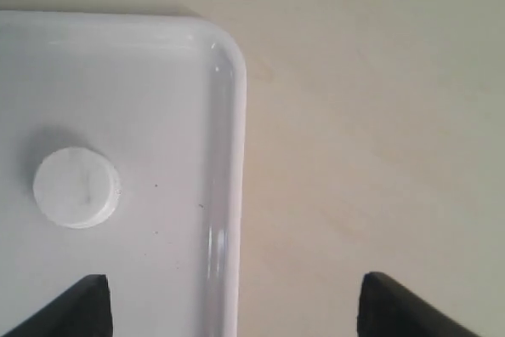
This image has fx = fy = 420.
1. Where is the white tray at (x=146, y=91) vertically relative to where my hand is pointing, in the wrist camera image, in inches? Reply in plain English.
Viewed through the wrist-mounted camera, the white tray is displaced vertically from the gripper's boresight by 1.7 inches up.
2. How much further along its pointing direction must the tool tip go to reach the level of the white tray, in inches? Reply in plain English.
The remaining forward travel before the fingers are even with the white tray is 5.2 inches.
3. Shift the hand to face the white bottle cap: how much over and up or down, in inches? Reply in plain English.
In the plane at right angles to the fingers, the tool must move to align with the white bottle cap by 3.1 inches left and 0.1 inches up.
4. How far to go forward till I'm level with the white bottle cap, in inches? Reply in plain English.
Projected onto the approach axis, the distance from the fingertips to the white bottle cap comes to 3.9 inches.
